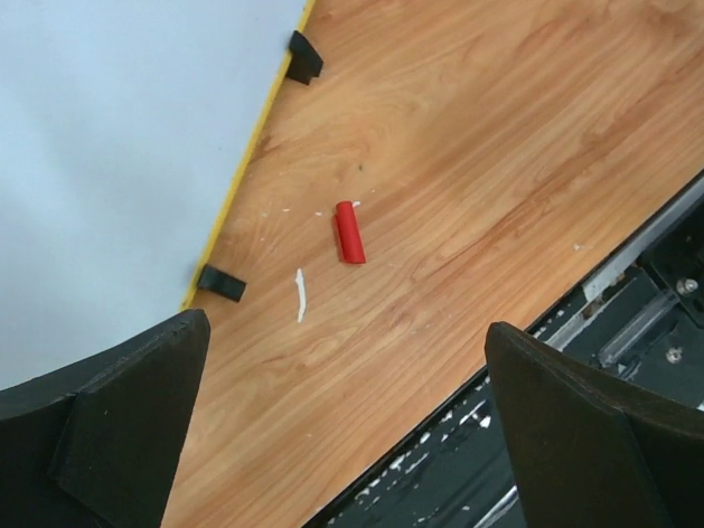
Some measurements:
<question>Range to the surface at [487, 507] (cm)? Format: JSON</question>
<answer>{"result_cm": 30.2}</answer>
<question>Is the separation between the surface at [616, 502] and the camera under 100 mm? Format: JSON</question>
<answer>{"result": true}</answer>
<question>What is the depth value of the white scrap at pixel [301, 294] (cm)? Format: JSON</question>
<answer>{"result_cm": 30.7}</answer>
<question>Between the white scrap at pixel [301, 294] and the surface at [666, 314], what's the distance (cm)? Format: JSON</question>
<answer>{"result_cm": 26.3}</answer>
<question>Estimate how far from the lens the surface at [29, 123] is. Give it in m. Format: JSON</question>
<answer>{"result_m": 0.184}</answer>
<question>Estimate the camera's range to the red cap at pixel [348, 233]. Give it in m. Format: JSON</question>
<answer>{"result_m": 0.312}</answer>
